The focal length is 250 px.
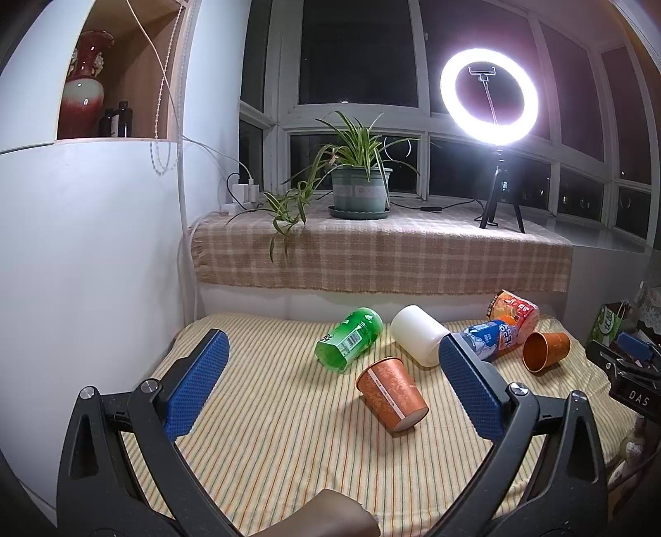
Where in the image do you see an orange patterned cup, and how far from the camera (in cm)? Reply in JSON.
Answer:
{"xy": [391, 395], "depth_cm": 26.3}

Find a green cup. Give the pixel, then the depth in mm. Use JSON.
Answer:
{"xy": [349, 337], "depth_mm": 376}

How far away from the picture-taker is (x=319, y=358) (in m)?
0.387

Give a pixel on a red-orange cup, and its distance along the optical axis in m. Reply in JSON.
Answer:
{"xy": [517, 310], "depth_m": 0.379}

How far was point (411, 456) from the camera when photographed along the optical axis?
0.222 metres

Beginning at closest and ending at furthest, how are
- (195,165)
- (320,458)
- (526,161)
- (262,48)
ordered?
(320,458) < (195,165) < (262,48) < (526,161)

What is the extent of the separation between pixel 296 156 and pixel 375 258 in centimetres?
89.9

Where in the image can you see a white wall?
(83, 248)

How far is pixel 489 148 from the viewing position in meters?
1.049

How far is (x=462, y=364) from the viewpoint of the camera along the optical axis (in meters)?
0.082

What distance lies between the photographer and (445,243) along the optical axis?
1.512 feet

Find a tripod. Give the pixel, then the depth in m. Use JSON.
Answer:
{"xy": [490, 99], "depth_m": 0.435}

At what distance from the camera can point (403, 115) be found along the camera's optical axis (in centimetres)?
101.9

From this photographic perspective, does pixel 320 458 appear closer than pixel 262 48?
Yes

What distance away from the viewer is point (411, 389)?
267 mm

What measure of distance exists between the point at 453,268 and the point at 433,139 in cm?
88.2

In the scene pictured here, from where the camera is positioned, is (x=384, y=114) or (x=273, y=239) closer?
(x=273, y=239)

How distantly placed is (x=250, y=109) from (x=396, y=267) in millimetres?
760

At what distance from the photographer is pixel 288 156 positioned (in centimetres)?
115.8

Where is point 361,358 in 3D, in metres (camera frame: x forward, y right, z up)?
(0.406, 0.051, -0.162)

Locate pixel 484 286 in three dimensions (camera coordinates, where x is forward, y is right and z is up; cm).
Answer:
(48.0, 33.3, -5.2)

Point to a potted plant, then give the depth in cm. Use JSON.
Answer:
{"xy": [360, 186], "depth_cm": 53.7}

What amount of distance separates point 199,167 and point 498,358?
76.0 centimetres
